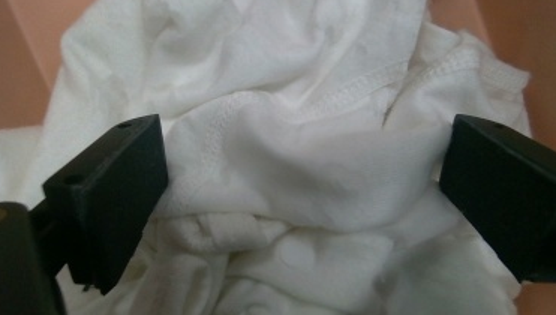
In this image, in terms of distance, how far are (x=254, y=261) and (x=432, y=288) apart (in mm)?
52

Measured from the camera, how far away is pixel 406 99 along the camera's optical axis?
96 millimetres

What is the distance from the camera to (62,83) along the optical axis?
0.103 metres

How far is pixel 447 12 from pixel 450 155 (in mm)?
78

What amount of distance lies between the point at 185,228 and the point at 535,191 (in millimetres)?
80

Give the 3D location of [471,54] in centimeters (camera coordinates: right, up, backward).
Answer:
(5.6, 3.0, -9.4)

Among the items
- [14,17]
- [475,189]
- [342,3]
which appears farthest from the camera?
[14,17]

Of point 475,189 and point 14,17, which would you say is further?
point 14,17

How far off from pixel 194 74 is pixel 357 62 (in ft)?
0.170

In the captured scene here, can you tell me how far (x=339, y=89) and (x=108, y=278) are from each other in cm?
7.8

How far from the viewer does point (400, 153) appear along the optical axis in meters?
0.081

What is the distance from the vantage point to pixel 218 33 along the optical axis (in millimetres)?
102

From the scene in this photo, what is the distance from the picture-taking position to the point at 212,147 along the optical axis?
9.4 cm

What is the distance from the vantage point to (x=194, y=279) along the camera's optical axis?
0.270ft

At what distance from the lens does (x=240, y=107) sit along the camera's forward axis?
9.3cm

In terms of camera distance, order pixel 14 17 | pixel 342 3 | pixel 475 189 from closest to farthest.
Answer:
pixel 475 189 < pixel 342 3 < pixel 14 17

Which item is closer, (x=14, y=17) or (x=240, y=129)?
(x=240, y=129)

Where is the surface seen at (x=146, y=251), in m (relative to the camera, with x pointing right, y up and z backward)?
(-0.036, -0.026, -0.088)

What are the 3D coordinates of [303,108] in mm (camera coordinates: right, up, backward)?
(8, 15, -102)

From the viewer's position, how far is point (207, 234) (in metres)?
0.084

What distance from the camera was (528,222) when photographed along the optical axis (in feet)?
0.210

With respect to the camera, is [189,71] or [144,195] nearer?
[144,195]
